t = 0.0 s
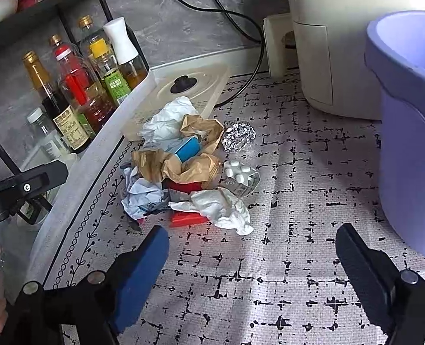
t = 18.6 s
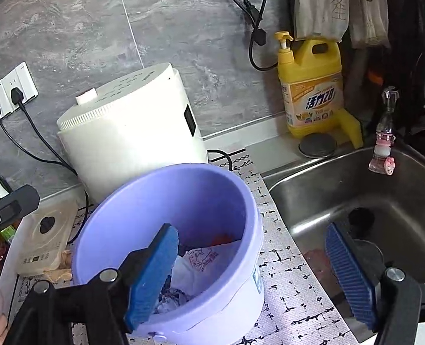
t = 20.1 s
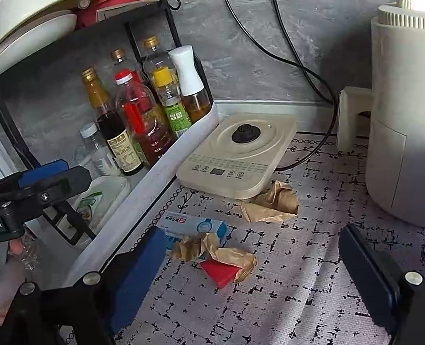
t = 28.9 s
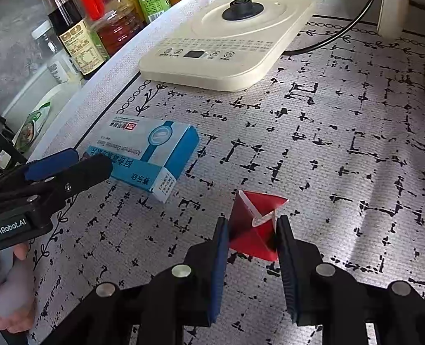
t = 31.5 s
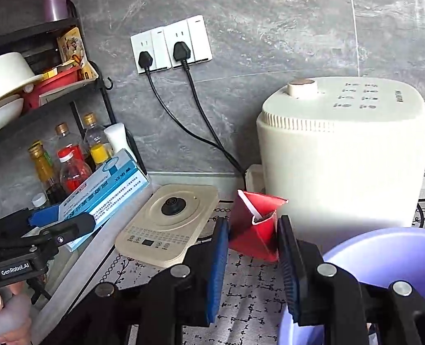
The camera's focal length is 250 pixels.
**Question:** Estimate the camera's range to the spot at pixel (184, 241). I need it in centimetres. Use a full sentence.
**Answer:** The z-distance from the camera to the spot at pixel (184, 241) is 44.8 centimetres.

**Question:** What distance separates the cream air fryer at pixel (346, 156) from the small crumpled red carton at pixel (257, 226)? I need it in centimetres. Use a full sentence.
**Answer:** The Euclidean distance from the cream air fryer at pixel (346, 156) to the small crumpled red carton at pixel (257, 226) measures 13.7 centimetres.

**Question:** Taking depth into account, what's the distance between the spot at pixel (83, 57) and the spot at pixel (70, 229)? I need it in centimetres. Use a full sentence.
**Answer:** The actual distance between the spot at pixel (83, 57) and the spot at pixel (70, 229) is close to 49.2 centimetres.

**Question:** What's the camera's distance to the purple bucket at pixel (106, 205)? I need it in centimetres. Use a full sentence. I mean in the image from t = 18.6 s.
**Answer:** The camera is separated from the purple bucket at pixel (106, 205) by 28.3 centimetres.

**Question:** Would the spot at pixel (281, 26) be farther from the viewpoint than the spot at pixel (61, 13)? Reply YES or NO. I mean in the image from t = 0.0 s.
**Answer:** NO.

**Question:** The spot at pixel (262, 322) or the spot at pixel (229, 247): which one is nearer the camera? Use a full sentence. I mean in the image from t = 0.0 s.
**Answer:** Between the spot at pixel (262, 322) and the spot at pixel (229, 247), the lens is nearest to the spot at pixel (262, 322).

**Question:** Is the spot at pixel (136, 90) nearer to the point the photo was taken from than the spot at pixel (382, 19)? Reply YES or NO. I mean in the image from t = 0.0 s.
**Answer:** NO.

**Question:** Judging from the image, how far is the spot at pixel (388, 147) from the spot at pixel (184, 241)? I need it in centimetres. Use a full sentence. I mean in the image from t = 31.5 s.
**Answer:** The segment joining the spot at pixel (388, 147) and the spot at pixel (184, 241) has a length of 36.5 centimetres.

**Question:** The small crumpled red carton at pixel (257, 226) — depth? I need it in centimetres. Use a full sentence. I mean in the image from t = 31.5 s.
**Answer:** The small crumpled red carton at pixel (257, 226) sits 11.4 centimetres from the camera.

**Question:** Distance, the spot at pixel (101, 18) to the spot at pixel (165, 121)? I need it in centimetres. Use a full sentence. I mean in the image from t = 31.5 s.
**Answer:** The spot at pixel (165, 121) lies at a distance from the spot at pixel (101, 18) of about 30.3 centimetres.

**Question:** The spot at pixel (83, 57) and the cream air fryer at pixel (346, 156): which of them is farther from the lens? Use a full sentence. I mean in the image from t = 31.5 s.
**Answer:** Ranking the spot at pixel (83, 57) and the cream air fryer at pixel (346, 156) by depth, the farther comes out as the spot at pixel (83, 57).

